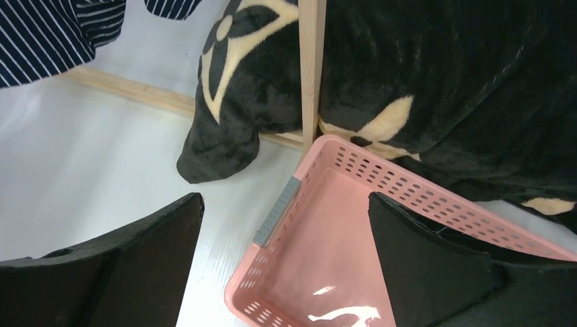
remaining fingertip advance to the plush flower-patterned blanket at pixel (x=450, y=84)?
12.1 centimeters from the fingertips.
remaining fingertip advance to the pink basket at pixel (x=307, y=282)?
3.2 centimeters from the fingertips.
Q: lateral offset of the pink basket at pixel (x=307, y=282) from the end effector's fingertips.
2.6 centimeters to the right.
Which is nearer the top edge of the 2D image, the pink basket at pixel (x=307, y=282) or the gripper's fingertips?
The gripper's fingertips are nearer the top of the 2D image than the pink basket at pixel (x=307, y=282).
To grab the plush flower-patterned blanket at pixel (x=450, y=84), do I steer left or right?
It's right for the plush flower-patterned blanket at pixel (x=450, y=84).
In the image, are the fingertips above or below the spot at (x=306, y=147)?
The fingertips appear below the spot at (x=306, y=147) in the image.
